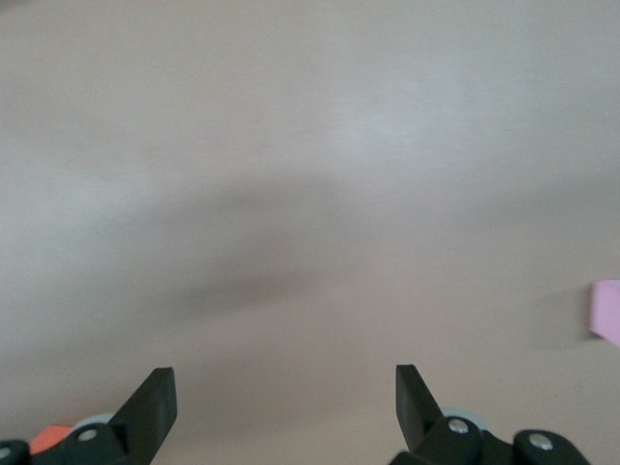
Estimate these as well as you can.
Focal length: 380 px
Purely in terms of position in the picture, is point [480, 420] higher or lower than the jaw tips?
Lower.

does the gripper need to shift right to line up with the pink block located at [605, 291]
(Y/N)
Y.

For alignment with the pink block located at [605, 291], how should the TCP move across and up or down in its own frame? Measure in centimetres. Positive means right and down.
(34.2, 3.3)

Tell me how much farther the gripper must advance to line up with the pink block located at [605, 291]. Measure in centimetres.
24.7

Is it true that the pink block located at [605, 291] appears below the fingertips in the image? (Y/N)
N.

